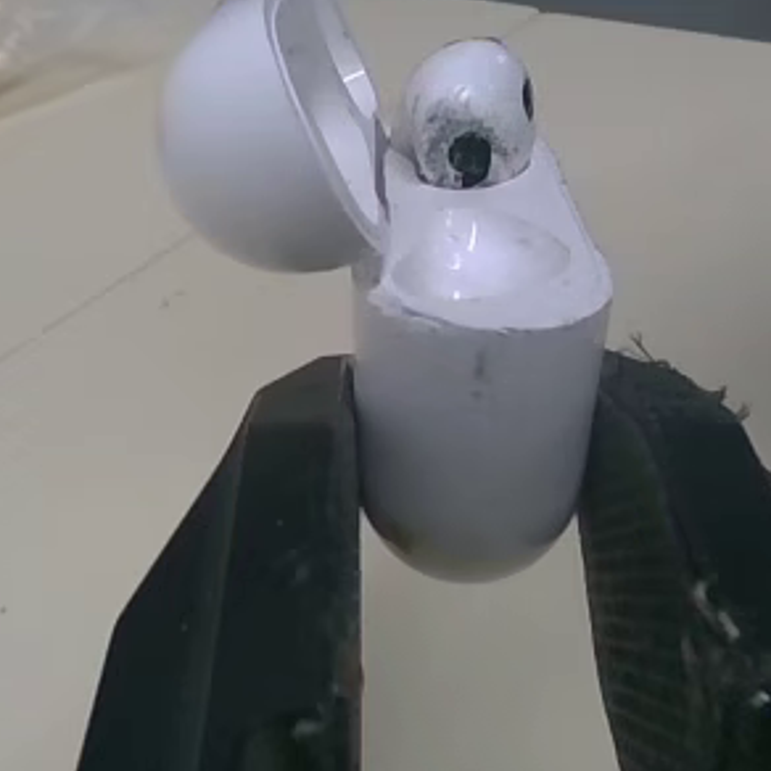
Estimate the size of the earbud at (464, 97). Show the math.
True size ≈ 1.3 cm
Opposite edges: (464, 40), (464, 188)
Apparent size = 188 - 40 = 148 px
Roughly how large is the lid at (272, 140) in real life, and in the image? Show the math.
True size ≈ 2.1 cm
Opposite edges: (216, 11), (329, 268)
Apparent size = sqrt((329 - 216)^2 + (268 - 11)^2) = 281 px
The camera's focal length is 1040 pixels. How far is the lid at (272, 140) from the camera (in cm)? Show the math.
Depth = focal length * true size / apparent size = 1040 * 2.1 / 281 = 7.8 cm
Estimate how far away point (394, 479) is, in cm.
8.3
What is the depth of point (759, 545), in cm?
6.6
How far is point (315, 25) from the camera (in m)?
0.085
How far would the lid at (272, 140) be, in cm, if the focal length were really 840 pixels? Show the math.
Depth = focal length * true size / apparent size = 840 * 2.1 / 281 = 6.3 cm
